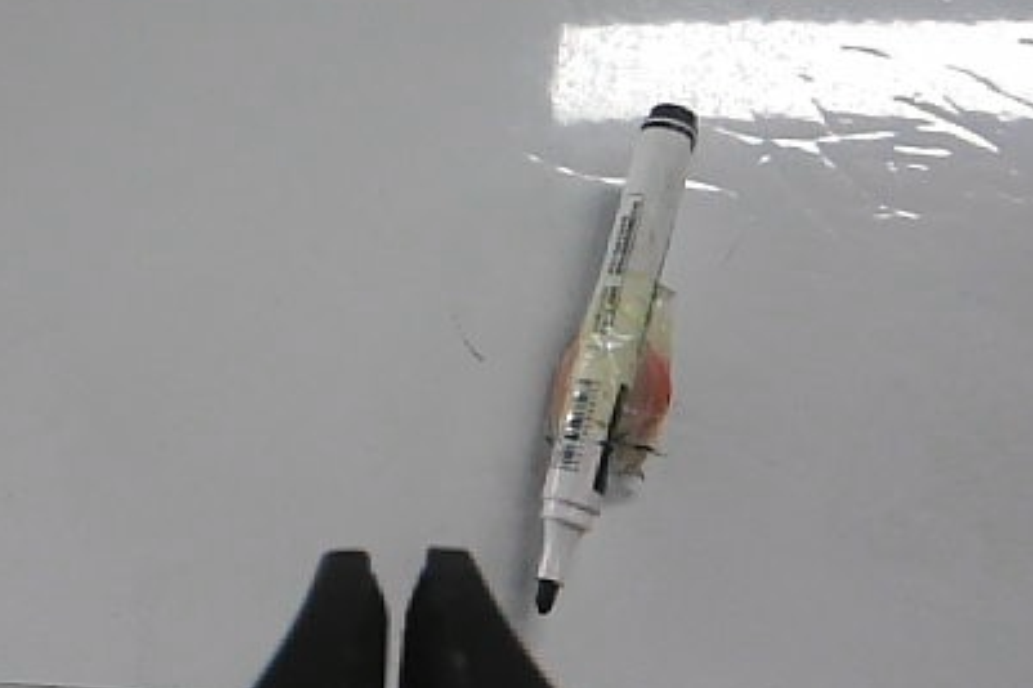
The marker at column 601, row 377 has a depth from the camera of 31.3cm.
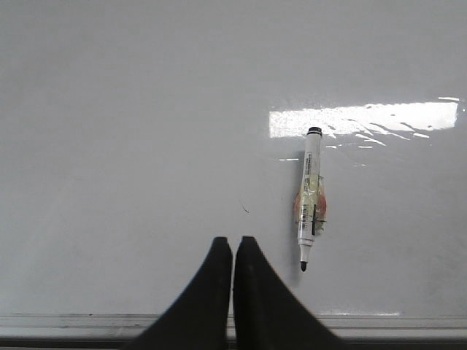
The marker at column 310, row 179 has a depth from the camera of 33.7cm.
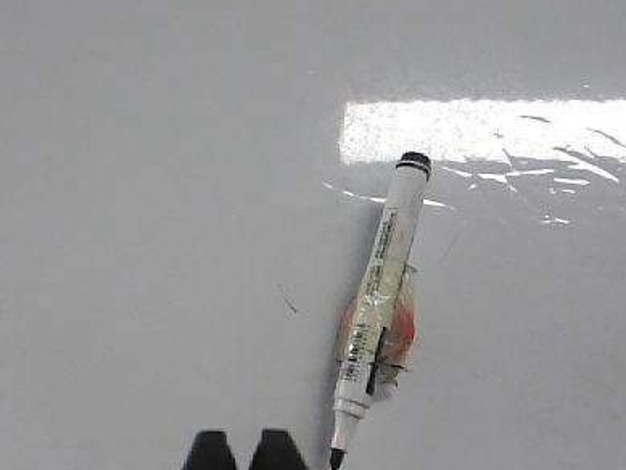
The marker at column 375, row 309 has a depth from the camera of 31.5cm.
